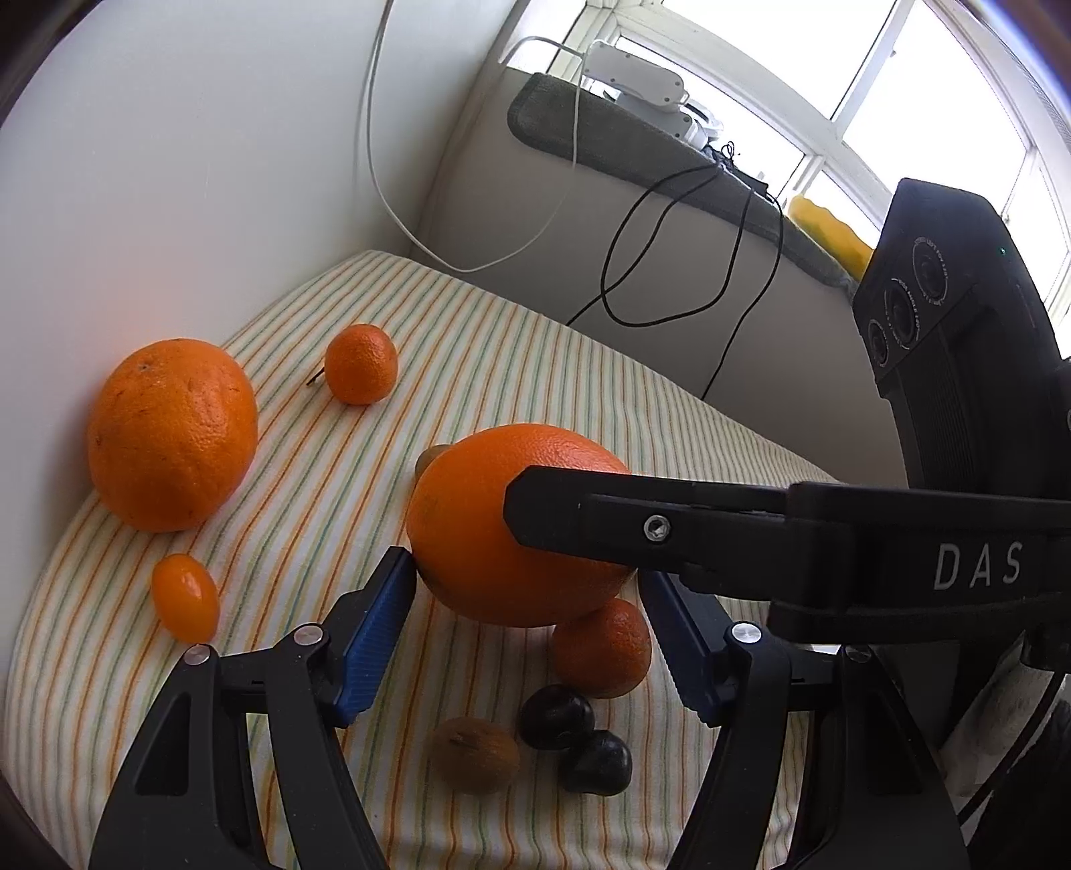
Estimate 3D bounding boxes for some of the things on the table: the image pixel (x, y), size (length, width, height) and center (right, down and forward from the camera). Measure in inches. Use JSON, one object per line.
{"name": "black round fruit", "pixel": [601, 764], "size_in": [0.9, 0.9, 0.7], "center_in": [0.7, 4.3, 4.1]}

